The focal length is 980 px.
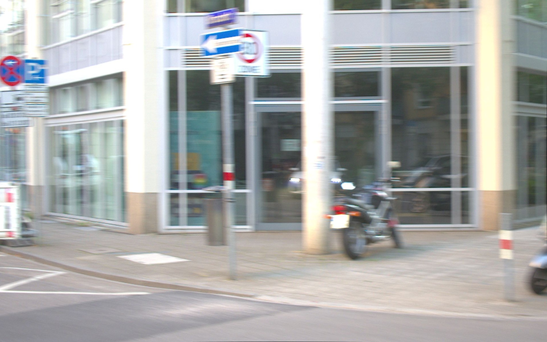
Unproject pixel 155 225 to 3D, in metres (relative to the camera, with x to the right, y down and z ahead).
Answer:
(-2.14, 1.06, 18.02)

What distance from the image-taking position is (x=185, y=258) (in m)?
14.9

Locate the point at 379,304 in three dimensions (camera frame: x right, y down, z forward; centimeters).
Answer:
(119, 151, 1080)

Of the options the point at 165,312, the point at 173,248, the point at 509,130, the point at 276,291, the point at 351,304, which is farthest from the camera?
the point at 509,130

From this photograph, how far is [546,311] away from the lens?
1026 centimetres

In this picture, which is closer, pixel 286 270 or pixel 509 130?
pixel 286 270

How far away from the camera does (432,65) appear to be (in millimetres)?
17793

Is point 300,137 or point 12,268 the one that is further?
point 300,137

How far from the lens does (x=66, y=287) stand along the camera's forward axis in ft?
39.4

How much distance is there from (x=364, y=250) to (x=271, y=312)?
413cm

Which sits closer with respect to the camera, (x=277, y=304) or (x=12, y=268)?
(x=277, y=304)

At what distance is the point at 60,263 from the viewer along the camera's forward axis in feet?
47.8

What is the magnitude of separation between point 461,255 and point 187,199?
18.0ft

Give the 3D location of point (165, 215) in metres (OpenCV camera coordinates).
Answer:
(-1.96, 0.89, 18.08)

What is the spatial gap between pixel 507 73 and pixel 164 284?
27.1 ft

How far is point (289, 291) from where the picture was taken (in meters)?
11.6

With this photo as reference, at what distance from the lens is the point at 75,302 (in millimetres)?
10760

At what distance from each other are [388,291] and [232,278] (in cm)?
220

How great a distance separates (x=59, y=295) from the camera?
1136 cm

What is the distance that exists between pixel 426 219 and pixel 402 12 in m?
4.24

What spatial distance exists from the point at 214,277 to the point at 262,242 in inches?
166

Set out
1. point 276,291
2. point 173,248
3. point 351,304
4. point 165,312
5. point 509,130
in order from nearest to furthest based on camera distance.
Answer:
point 165,312
point 351,304
point 276,291
point 173,248
point 509,130

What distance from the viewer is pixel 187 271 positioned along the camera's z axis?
13.4 meters
